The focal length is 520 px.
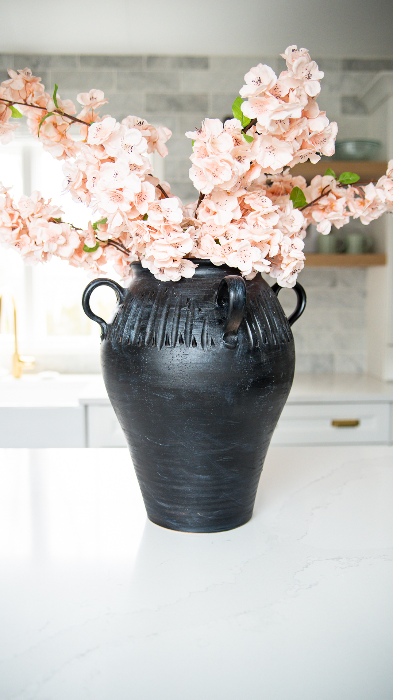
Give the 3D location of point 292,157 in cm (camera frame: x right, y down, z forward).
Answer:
(10, -21, 56)

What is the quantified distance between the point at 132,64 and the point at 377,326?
1849 millimetres

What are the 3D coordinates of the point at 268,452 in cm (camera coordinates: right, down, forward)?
(14, 20, 103)

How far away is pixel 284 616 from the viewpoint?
1.62 feet

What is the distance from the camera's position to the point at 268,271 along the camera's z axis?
1.99ft

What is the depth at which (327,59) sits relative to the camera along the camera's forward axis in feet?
8.95

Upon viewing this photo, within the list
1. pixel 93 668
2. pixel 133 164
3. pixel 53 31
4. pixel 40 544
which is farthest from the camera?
pixel 53 31

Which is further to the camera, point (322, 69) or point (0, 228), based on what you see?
point (322, 69)

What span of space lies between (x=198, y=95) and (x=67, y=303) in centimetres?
132

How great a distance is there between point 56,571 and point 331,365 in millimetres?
2475

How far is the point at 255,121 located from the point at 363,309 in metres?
2.44

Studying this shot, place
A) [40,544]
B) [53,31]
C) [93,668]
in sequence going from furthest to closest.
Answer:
[53,31] → [40,544] → [93,668]

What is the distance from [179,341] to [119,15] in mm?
2257

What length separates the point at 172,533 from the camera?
0.67 metres

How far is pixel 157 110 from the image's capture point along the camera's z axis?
2734 millimetres

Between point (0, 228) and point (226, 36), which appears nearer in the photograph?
point (0, 228)

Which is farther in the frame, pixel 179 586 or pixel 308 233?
pixel 308 233

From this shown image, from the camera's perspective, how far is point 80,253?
0.69 metres

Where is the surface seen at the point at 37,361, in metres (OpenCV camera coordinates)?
(-0.87, 0.06, 2.87)

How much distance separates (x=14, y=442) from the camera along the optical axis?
2.19 meters

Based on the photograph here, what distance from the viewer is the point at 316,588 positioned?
21.4 inches

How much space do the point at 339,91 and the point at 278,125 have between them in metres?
2.58

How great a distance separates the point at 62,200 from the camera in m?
3.08
